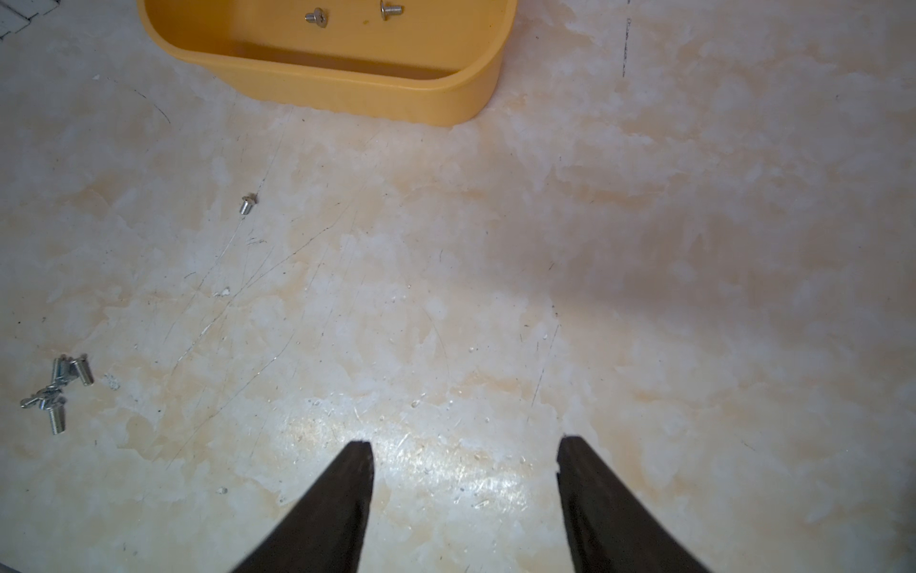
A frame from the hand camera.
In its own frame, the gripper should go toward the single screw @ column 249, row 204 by 17.2 cm left and 2.5 cm up.
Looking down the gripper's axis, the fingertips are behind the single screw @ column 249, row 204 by 19.4 cm.
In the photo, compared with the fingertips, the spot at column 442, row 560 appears lower.
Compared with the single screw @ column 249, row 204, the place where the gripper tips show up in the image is lower.
